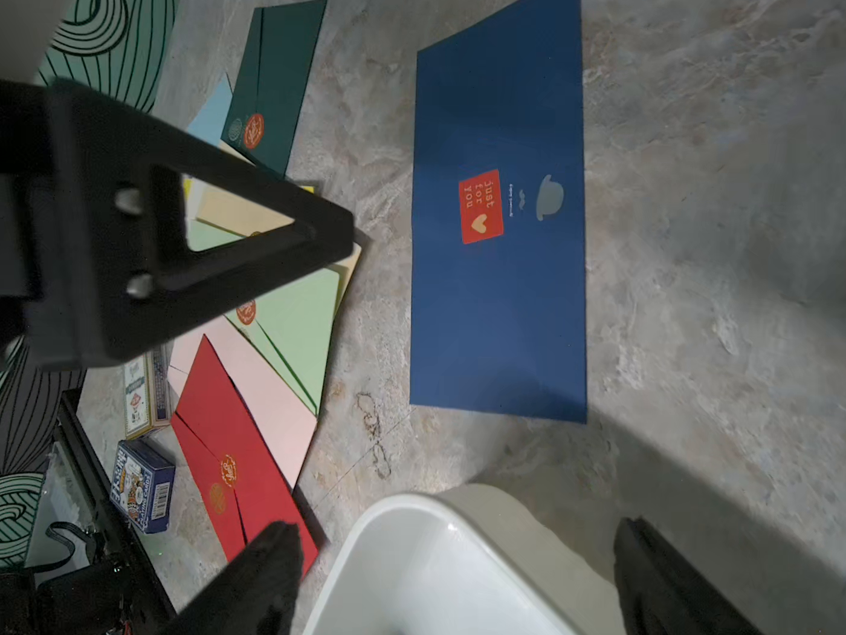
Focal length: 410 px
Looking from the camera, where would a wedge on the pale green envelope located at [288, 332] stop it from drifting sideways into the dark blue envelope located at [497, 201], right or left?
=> right
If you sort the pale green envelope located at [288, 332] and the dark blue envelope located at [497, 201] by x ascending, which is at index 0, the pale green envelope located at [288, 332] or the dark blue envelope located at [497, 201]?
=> the pale green envelope
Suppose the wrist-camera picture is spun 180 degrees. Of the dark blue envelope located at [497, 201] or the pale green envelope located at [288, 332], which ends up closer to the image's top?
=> the pale green envelope
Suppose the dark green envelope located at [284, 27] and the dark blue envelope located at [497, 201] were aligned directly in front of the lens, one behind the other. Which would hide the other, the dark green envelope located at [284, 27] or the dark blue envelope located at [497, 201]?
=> the dark blue envelope
